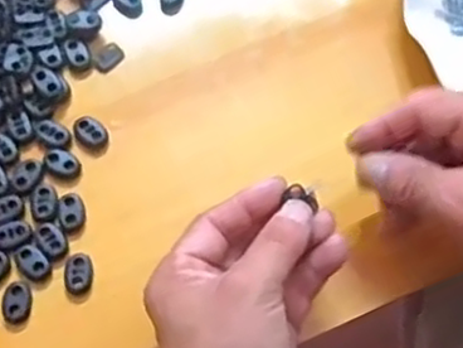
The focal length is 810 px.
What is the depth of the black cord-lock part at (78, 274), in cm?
43.4
